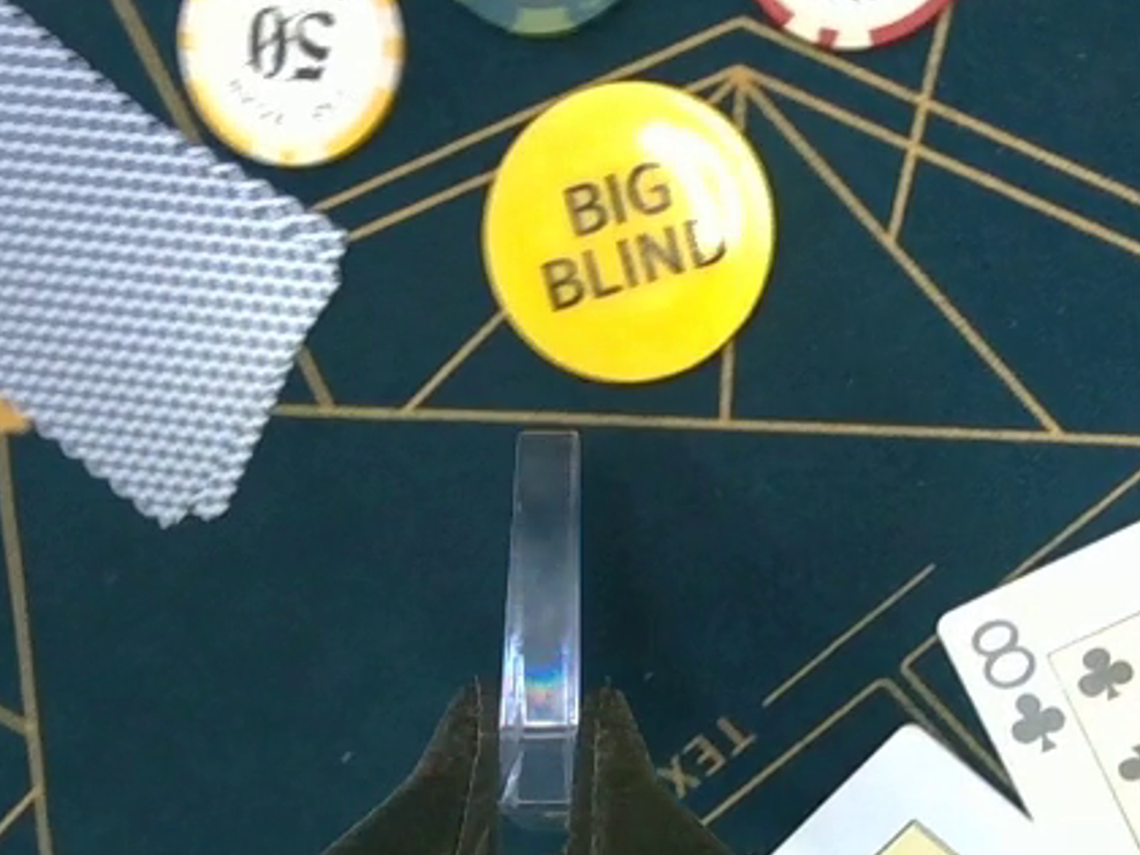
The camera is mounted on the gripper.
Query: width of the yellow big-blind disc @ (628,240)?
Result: 0.050 meters
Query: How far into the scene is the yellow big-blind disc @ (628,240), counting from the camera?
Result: 0.186 meters
